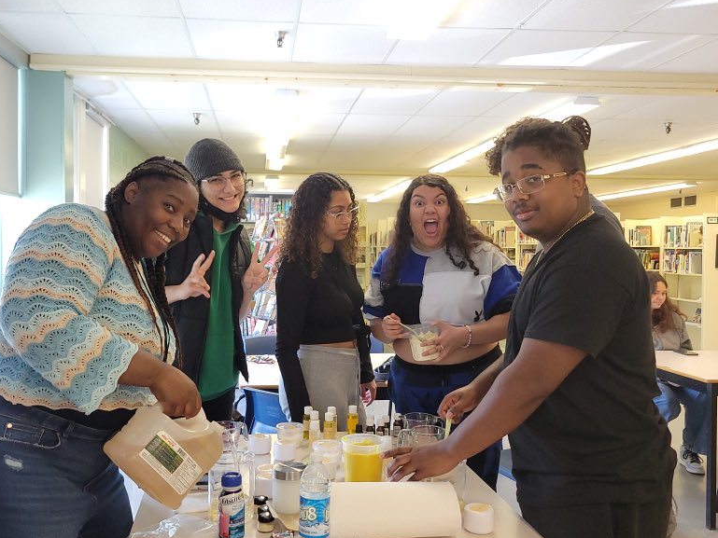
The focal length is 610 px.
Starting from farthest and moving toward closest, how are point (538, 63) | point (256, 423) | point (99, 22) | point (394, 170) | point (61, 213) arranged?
point (394, 170) > point (538, 63) > point (99, 22) > point (256, 423) > point (61, 213)

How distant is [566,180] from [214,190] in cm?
151

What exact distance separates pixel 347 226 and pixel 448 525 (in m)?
1.42

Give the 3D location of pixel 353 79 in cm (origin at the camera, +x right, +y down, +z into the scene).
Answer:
(-5, -152, 488)

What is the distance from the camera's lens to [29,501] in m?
1.27

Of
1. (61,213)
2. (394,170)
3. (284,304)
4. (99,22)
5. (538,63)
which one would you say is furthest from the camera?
(394,170)

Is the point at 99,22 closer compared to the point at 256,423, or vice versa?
the point at 256,423

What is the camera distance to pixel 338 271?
258 centimetres

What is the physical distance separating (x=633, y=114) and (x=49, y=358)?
21.7 feet

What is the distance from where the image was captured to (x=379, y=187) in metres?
11.9

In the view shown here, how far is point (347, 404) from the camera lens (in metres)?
2.49

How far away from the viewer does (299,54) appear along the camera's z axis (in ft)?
15.0

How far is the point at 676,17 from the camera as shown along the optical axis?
3904mm

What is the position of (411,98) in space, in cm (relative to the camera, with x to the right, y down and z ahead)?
(49, -162, 582)

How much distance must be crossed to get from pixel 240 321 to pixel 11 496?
1374 millimetres

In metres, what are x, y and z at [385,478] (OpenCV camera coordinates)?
(0.07, 0.56, 1.68)

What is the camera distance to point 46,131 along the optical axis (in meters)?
4.45

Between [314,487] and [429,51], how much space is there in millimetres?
3821

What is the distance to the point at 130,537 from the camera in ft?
4.52

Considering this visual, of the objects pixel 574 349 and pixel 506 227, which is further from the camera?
pixel 506 227

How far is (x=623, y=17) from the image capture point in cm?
389

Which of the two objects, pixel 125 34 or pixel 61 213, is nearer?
pixel 61 213

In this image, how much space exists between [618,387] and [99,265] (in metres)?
1.20
